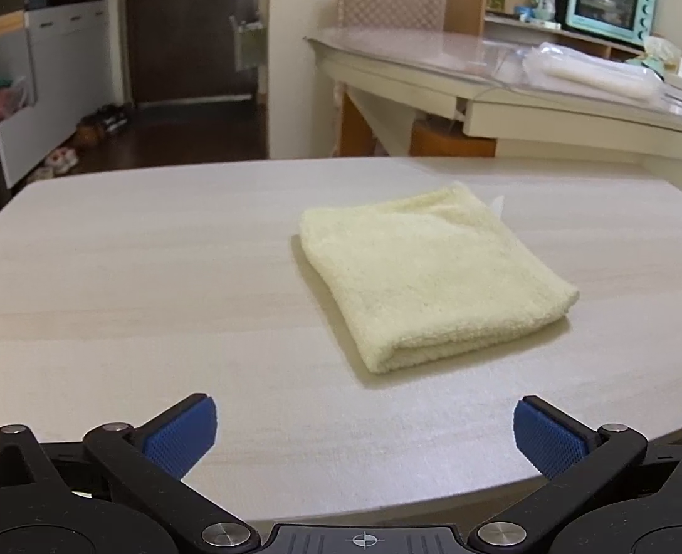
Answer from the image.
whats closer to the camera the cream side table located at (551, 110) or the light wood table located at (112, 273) The light wood table.
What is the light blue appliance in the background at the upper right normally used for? Heating or cooking food
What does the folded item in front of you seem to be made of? Soft, fluffy fabric
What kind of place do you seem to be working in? You seem to be inside a home, with tables, cabinets and a doorway in view.
